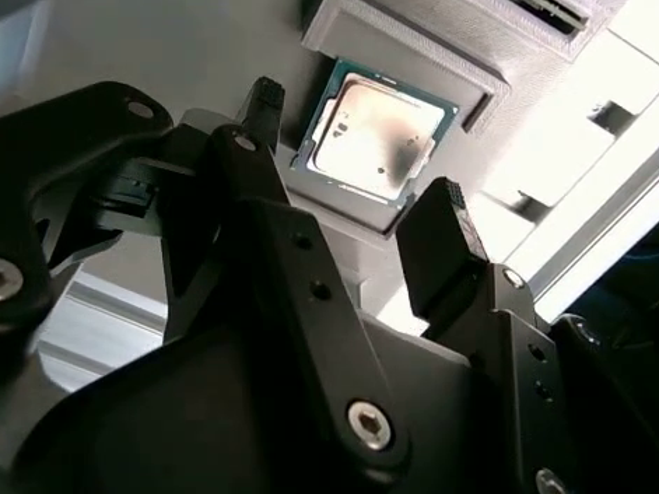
> the depth at the cpu at [374, 139]?
The camera sees the cpu at [374, 139] at a depth of 0.158 m.
> What is the depth separation between the spot at [437, 400] and the spot at [126, 55], the farther of the two?
The depth of the spot at [126, 55] exceeds that of the spot at [437, 400] by 0.071 m.
> camera to the spot at [112, 179] distance pls
Seen from the camera, the spot at [112, 179] lies at a depth of 0.099 m.
